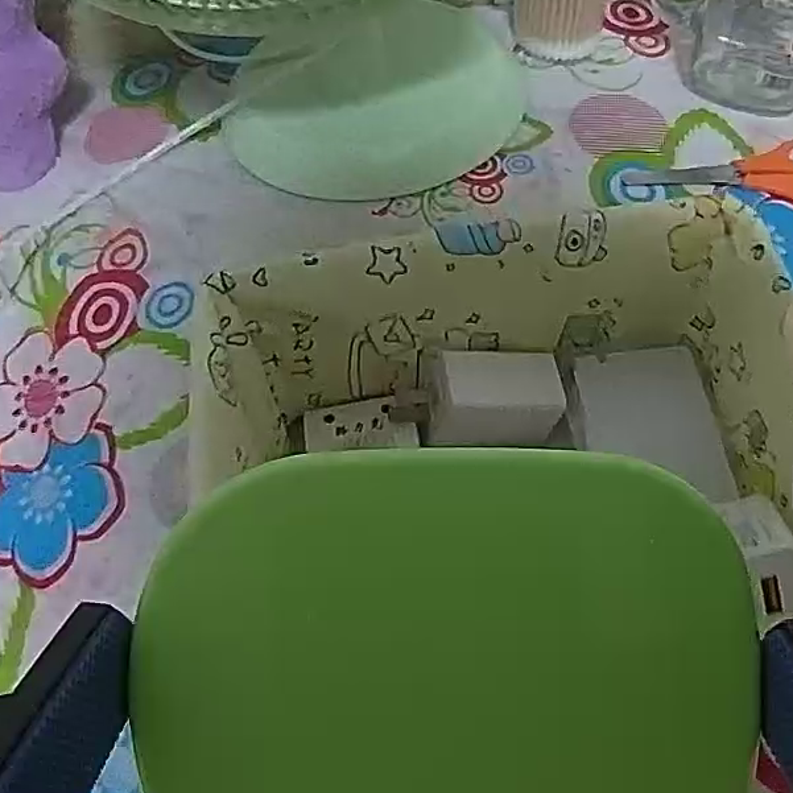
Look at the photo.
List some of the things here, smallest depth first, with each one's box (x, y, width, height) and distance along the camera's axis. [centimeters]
white box: [425, 350, 141, 96], 29.5 cm
white box: [567, 343, 173, 161], 30.4 cm

